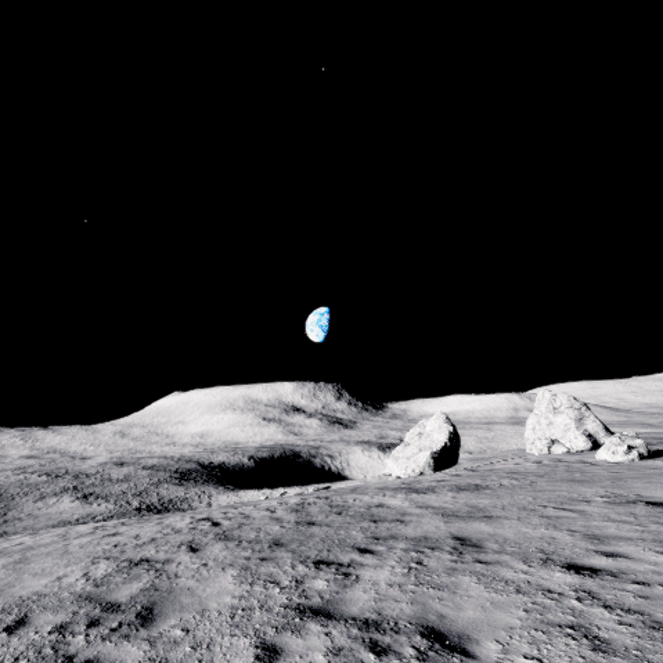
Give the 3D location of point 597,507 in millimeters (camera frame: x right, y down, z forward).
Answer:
(6573, 4460, 11174)

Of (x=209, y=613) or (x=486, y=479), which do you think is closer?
(x=209, y=613)

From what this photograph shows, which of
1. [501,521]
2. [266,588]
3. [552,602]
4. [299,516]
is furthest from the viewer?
[299,516]

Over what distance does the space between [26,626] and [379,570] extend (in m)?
5.35

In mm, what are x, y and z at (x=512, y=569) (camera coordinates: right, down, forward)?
(2791, 3744, 6864)

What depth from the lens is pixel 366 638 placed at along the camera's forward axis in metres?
4.95

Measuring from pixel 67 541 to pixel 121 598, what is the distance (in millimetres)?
8999

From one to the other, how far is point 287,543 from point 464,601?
203 inches

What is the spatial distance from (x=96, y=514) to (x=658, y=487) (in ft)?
236

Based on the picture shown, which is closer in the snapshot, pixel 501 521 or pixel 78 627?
pixel 78 627

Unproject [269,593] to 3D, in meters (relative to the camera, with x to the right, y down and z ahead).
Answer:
(-0.98, 4.10, 6.66)

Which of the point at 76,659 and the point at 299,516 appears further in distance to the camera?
the point at 299,516

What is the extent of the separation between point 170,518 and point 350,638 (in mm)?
15552

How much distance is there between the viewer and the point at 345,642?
490 centimetres

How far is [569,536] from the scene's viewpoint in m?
8.63

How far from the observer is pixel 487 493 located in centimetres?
1465

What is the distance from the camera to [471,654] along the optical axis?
445 cm

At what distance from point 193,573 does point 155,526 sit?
26.7 feet

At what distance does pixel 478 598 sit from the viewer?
5811 mm

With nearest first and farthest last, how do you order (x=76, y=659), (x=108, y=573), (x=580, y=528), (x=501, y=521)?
(x=76, y=659) → (x=108, y=573) → (x=580, y=528) → (x=501, y=521)

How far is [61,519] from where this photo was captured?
5980 centimetres

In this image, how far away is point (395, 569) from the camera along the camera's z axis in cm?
727

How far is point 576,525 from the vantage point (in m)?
9.48
